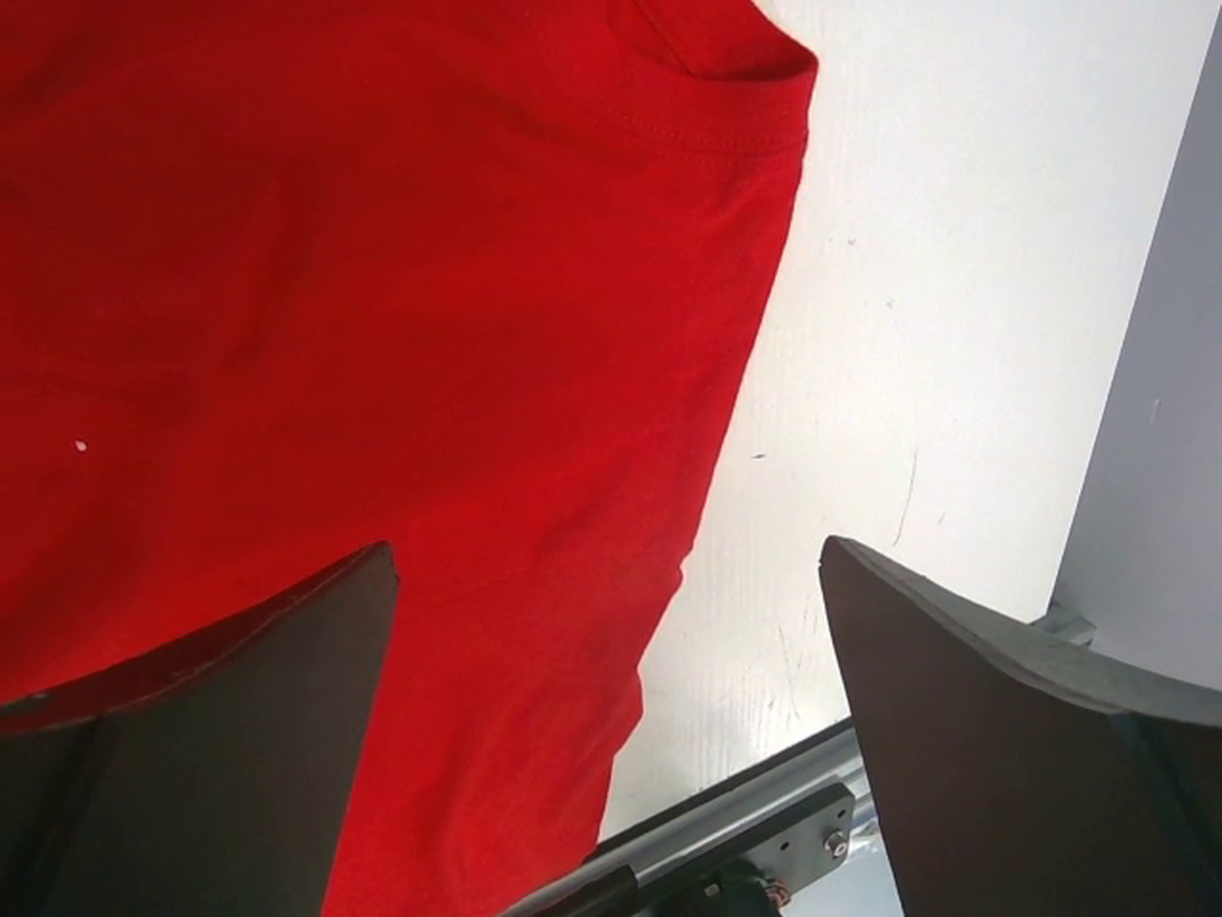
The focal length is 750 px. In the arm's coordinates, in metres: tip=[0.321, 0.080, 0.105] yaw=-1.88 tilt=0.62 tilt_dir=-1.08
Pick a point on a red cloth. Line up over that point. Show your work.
Red cloth: at (363, 272)
Where the gripper would land: (475, 408)
Offset right in the image ~ -0.026 m
Offset up in the image ~ 0.043 m
Image right, in the arm's axes = (cos(yaw), sin(yaw)) = (cos(-1.88), sin(-1.88)) = (-0.304, -0.953)
Image up, in the arm's axes = (-sin(yaw), cos(yaw)) = (0.953, -0.304)
Move = offset right * image right + offset up * image up = -0.026 * (-0.304, -0.953) + 0.043 * (0.953, -0.304) = (0.049, 0.012) m
Goal = tip + move = (0.321, 0.080) + (0.049, 0.012) = (0.370, 0.092) m
Length of the move = sqrt(0.049**2 + 0.012**2) = 0.050 m
Lined up already (within 0.02 m)? 0.050 >= 0.02, so no
